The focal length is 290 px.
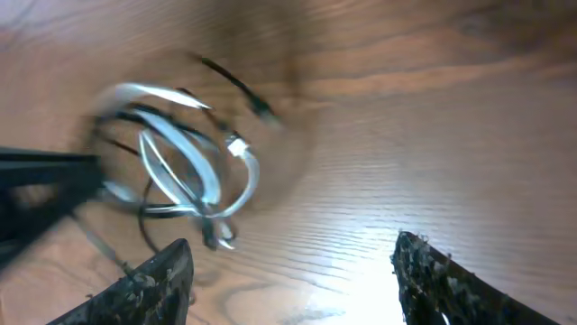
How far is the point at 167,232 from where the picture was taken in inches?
15.68

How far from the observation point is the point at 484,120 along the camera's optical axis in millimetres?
207

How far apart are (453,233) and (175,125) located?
0.32 m

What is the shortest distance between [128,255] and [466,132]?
1.563 ft

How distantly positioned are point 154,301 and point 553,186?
240 mm

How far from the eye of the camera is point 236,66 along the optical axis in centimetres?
31.6

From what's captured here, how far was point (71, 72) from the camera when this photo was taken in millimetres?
497

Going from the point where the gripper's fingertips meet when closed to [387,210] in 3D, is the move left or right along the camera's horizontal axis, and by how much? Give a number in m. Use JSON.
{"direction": "right", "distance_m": 0.086}

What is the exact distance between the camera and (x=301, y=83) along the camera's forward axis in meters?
0.28

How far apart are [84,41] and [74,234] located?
34.3 centimetres

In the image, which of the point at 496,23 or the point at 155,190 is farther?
the point at 155,190

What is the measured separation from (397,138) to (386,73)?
0.05m

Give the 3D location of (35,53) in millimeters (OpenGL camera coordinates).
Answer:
(-484, 208, -561)

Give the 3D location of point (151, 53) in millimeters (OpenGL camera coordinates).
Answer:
(-177, 142, -386)

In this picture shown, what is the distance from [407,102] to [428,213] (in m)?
0.09

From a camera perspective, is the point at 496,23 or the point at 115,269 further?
the point at 115,269

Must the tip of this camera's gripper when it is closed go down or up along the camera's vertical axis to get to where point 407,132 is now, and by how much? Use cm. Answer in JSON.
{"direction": "up", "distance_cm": 5.8}

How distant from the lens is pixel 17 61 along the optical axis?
0.60 m

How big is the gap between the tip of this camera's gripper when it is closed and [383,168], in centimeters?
17.4

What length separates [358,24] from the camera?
0.811 ft

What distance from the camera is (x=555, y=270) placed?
7.61 inches

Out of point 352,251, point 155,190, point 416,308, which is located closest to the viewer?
point 416,308

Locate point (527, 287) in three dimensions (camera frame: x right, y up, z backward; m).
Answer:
(0.169, -0.088, -0.202)

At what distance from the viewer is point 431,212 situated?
23.0 centimetres

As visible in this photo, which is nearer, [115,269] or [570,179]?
[570,179]

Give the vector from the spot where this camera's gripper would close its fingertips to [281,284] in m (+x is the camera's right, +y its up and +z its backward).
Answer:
(-0.004, -0.095, -0.213)

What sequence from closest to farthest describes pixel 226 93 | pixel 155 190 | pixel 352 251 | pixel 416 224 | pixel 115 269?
pixel 416 224, pixel 352 251, pixel 226 93, pixel 155 190, pixel 115 269
